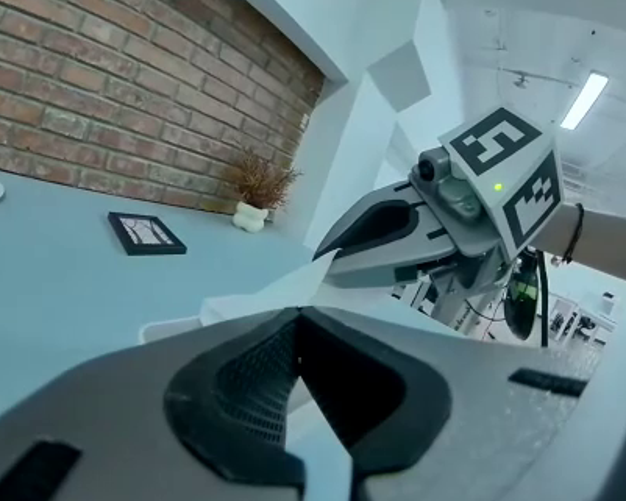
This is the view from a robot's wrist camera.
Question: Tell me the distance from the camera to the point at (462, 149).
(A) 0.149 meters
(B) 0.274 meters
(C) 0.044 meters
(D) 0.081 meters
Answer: (A) 0.149 meters

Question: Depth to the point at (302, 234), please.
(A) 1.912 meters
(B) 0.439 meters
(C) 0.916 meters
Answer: (C) 0.916 meters

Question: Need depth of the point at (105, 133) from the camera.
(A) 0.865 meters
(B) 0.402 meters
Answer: (B) 0.402 meters

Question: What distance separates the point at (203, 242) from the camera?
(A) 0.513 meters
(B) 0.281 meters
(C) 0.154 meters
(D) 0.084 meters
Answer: (A) 0.513 meters

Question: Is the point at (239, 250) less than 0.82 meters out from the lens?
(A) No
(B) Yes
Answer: (B) Yes

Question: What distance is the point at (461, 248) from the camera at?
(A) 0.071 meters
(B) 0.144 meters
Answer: (B) 0.144 meters

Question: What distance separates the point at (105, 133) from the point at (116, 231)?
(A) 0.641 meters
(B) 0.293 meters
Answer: (B) 0.293 meters

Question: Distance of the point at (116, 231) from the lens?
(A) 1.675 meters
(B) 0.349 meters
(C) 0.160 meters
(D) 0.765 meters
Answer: (B) 0.349 meters

